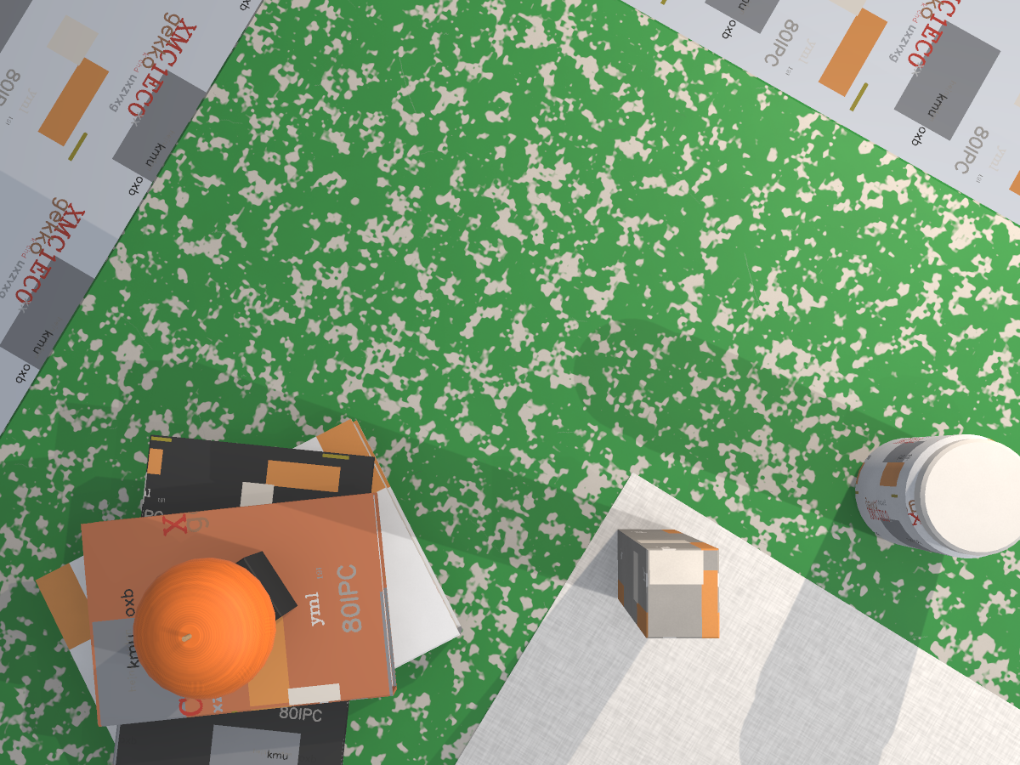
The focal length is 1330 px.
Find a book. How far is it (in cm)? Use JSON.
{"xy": [309, 638], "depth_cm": 78.2}
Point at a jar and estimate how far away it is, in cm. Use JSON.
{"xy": [943, 494], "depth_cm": 71.4}
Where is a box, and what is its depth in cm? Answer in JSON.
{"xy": [669, 583], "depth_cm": 65.7}
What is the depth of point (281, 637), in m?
0.782
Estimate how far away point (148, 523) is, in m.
0.786
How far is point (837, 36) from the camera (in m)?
1.545
